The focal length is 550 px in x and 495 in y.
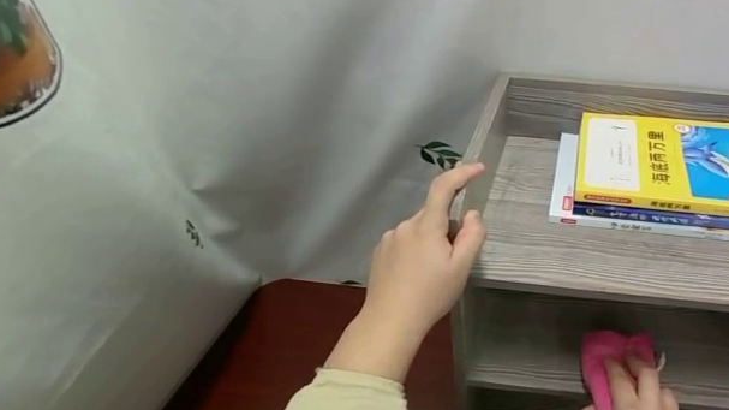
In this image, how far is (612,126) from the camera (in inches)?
20.55

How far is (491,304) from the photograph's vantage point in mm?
595

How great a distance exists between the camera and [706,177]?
437 mm

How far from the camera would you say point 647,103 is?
0.53 m

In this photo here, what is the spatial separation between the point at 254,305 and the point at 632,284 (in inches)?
23.76

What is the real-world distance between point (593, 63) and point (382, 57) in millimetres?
215

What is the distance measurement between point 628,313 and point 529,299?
110 millimetres

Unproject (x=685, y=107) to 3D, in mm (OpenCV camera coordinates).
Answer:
(324, -115, 510)

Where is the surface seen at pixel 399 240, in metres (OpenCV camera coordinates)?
(0.024, 0.027, 0.393)

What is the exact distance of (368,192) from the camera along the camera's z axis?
28.67 inches

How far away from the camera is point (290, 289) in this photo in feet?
2.85

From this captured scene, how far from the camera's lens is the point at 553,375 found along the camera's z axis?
497 millimetres

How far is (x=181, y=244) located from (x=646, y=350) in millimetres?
463

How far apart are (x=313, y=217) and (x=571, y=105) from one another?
383 millimetres

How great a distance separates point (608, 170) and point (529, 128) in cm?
14.0

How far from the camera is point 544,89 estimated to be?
0.56 meters

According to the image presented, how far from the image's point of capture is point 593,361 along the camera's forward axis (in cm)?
46.8

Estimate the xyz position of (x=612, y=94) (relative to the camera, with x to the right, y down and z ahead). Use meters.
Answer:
(0.252, -0.130, 0.536)
